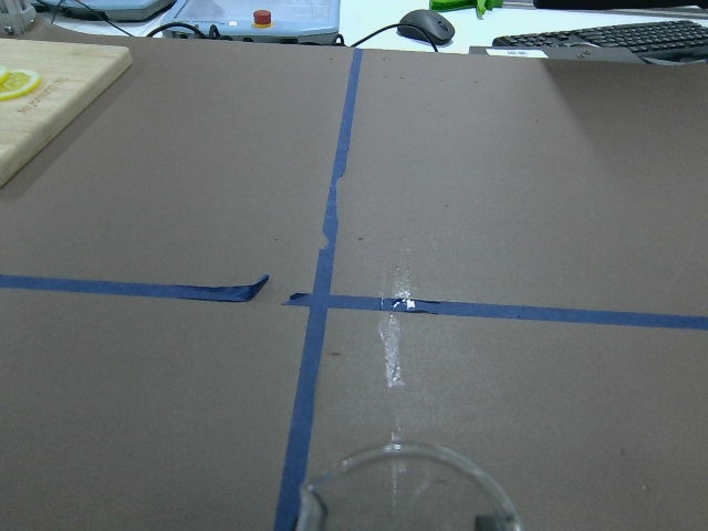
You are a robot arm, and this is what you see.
Q1. Compute the depth of the point at (336, 38) in camera coordinates. Measure in inches.
A1. 33.7 inches

Q2. distance the point at (645, 227) and the point at (478, 312)
Measure in inches.
A2. 6.2 inches

Q3. Which is more close to camera, the point at (478, 312) or the point at (153, 409)?
A3. the point at (153, 409)

Q4. How far is it from the point at (336, 38) over to the point at (360, 453) in inches?
A4. 30.8 inches

Q5. Camera distance of the point at (445, 362) in inches?
A5. 10.4 inches

Q6. Say whether the point at (360, 453) sits closer to the lens than the point at (361, 31) does. Yes or no?
A6. yes

Q7. I want to know how far the point at (645, 227) is from the camera. Measure in inches.
A7. 14.1 inches

